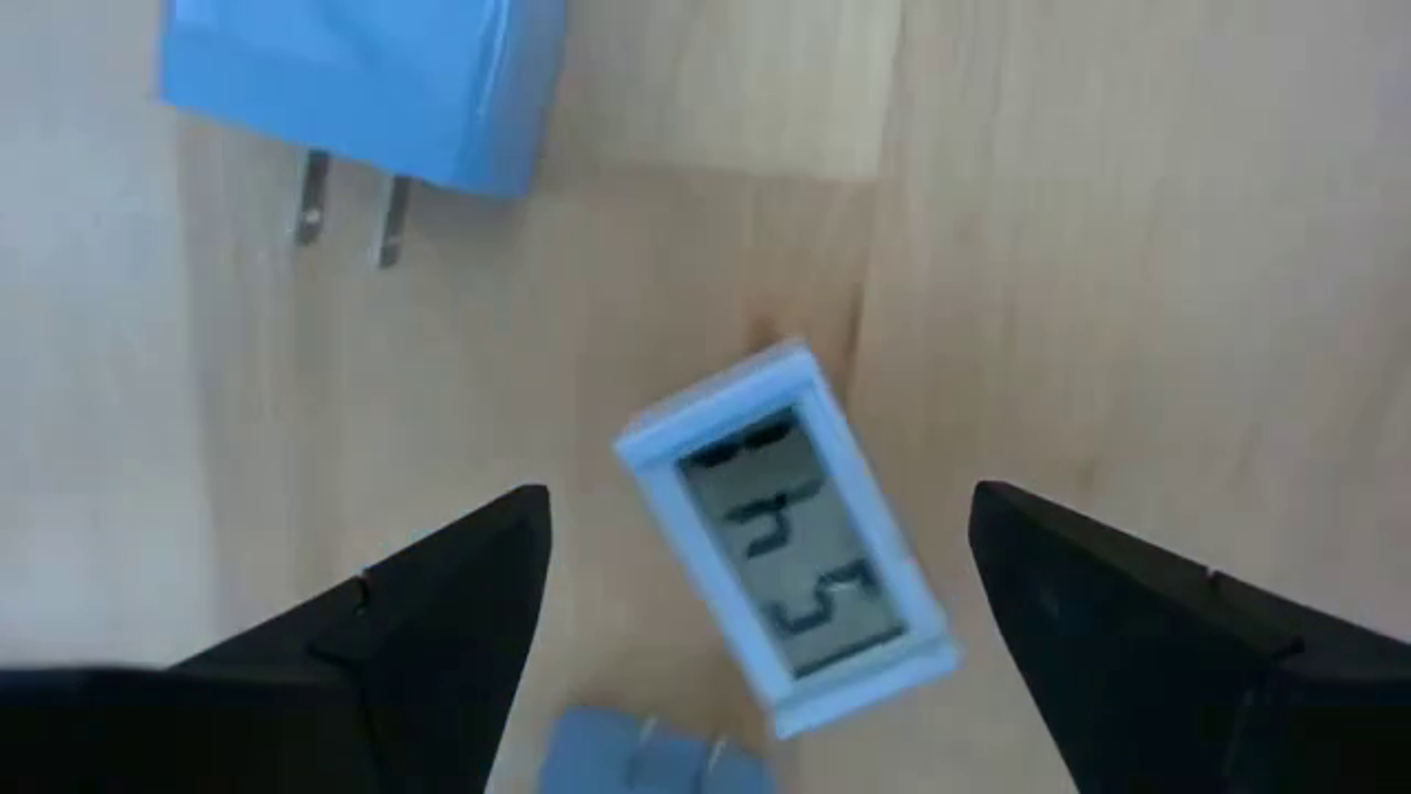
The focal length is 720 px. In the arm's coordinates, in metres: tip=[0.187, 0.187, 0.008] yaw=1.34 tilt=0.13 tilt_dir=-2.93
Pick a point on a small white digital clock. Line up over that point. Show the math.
Small white digital clock: pixel (741, 455)
Spot straight below the gripper: (769, 491)
Gap right in the image ≈ -0.005 m
Gap up in the image ≈ 0.006 m
Image right, in the arm's axes = (cos(yaw), sin(yaw)) = (cos(1.34), sin(1.34)) = (0.229, 0.973)
Image up, in the arm's axes = (-sin(yaw), cos(yaw)) = (-0.973, 0.229)
Move = gap right · image right + gap up · image up = -0.005 · (0.229, 0.973) + 0.006 · (-0.973, 0.229) = (-0.007, -0.003) m
Goal = tip + move = (0.187, 0.187) + (-0.007, -0.003) = (0.180, 0.184) m
Distance to move = √((-0.007)² + (-0.003)²) = 0.008 m
Lined up before moving (within 0.02 m)? 0.008 < 0.02, so yes
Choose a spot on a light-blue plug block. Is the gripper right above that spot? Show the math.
Light-blue plug block: pixel (404, 84)
Spot straight below the gripper: (769, 491)
Gap right in the image ≈ -0.048 m
Gap up in the image ≈ 0.061 m
Image right, in the arm's axes = (cos(yaw), sin(yaw)) = (cos(1.34), sin(1.34)) = (0.229, 0.973)
Image up, in the arm's axes = (-sin(yaw), cos(yaw)) = (-0.973, 0.229)
Move = gap right · image right + gap up · image up = -0.048 · (0.229, 0.973) + 0.061 · (-0.973, 0.229) = (-0.070, -0.033) m
Goal = tip + move = (0.187, 0.187) + (-0.070, -0.033) = (0.117, 0.154) m
Distance to move = √((-0.070)² + (-0.033)²) = 0.077 m
Lined up (within 0.02 m)? 0.077 ≥ 0.02, so no
